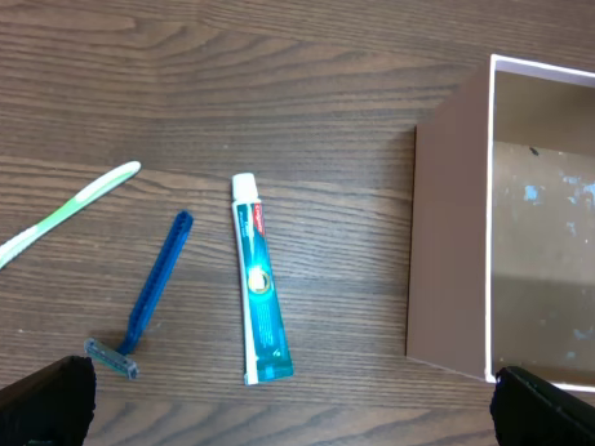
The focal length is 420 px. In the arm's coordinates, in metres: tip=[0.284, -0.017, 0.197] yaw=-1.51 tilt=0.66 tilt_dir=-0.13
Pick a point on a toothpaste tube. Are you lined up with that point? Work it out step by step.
Toothpaste tube: pixel (269, 365)
Going straight down, the gripper lands at: (246, 336)
Gap right in the picture ~ 0.016 m
Gap up in the picture ~ -0.020 m
Picture right, in the arm's axes = (cos(yaw), sin(yaw)) = (cos(-1.51), sin(-1.51)) = (0.061, -0.998)
Picture up, in the arm's axes = (-sin(yaw), cos(yaw)) = (0.998, 0.061)
Move = gap right * picture right + gap up * picture up = 0.016 * (0.061, -0.998) + (-0.020) * (0.998, 0.061) = (-0.019, -0.017) m
Goal = tip + move = (0.284, -0.017) + (-0.019, -0.017) = (0.265, -0.034) m
Distance to move = sqrt((-0.019)**2 + (-0.017)**2) = 0.025 m
Lined up (within 0.02 m)? 0.025 >= 0.02, so no
